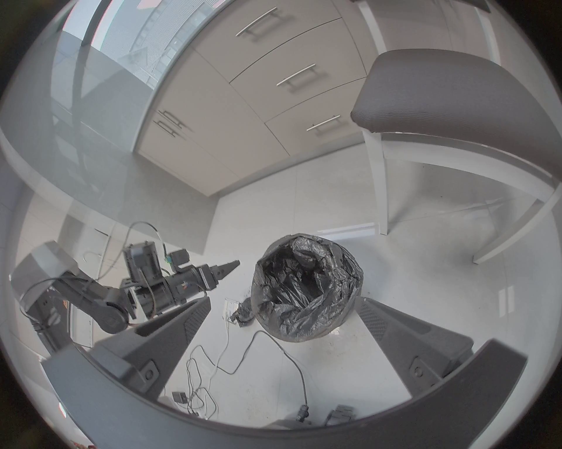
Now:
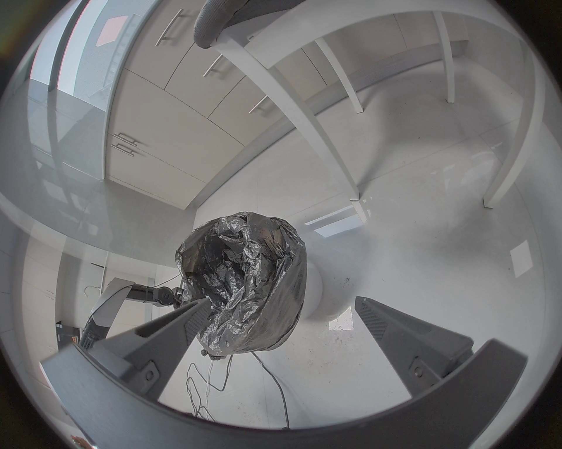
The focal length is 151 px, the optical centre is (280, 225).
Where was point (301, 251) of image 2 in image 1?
[363, 275]
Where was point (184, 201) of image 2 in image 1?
[211, 189]
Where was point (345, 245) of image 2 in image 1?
[370, 267]
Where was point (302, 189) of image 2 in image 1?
[341, 213]
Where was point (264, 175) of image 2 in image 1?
[303, 187]
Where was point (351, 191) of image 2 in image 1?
[385, 227]
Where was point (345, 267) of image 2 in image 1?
[368, 283]
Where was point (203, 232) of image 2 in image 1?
[279, 244]
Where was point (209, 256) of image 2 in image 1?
[275, 262]
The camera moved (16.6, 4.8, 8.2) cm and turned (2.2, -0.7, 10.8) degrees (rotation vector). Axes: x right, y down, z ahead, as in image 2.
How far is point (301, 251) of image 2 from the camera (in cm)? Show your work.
In image 1: (363, 275)
Lens distortion: too large to triangulate
Estimated depth ≈ 19.9 cm
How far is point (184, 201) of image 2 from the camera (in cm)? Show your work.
In image 1: (211, 189)
Lens distortion: too large to triangulate
Estimated depth ≈ 101.4 cm
